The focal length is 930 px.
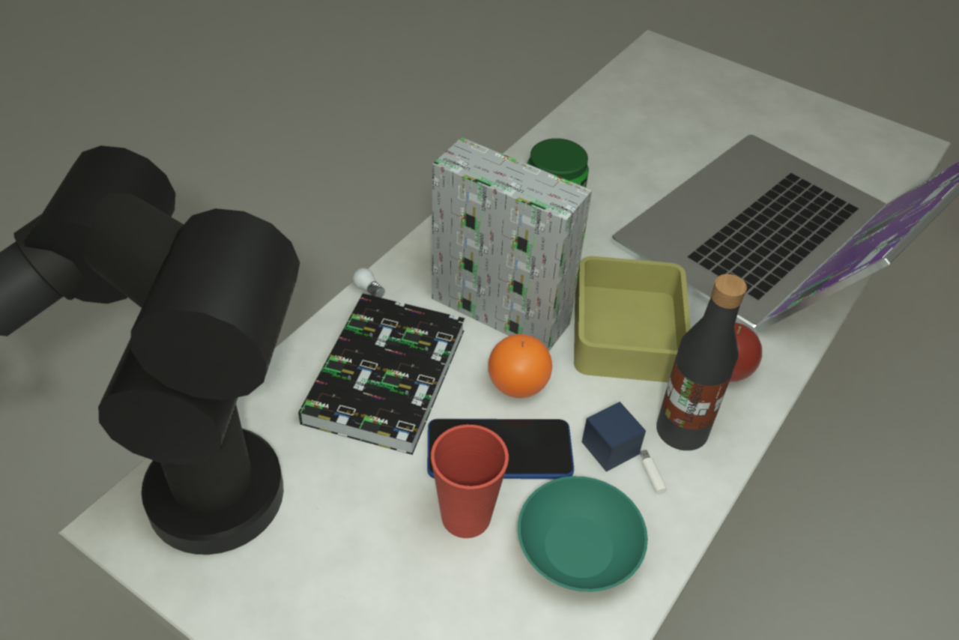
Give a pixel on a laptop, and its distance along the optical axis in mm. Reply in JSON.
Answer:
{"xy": [779, 228], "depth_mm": 1292}

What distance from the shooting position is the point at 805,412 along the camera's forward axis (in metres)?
2.03

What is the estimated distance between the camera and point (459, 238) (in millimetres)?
1085

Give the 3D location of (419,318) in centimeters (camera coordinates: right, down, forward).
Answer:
(-7.3, -0.1, 113.2)

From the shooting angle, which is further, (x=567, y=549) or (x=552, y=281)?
(x=552, y=281)

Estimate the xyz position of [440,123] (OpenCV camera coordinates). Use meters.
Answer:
(-0.114, -0.569, 2.705)

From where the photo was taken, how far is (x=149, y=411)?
0.78 metres

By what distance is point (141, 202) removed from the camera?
865mm

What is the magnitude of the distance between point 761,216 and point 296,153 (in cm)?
159.2

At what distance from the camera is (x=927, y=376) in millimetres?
2118

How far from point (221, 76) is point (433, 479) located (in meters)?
2.16

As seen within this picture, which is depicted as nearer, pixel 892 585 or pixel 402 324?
pixel 402 324

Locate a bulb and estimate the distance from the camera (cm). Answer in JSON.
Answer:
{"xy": [367, 282], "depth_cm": 117.3}

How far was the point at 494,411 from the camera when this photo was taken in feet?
3.51

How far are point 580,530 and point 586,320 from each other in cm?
30.0

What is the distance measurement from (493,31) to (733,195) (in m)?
1.92

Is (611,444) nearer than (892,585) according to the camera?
Yes

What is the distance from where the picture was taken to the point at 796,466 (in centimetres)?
193.3

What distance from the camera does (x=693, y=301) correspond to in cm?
120.5
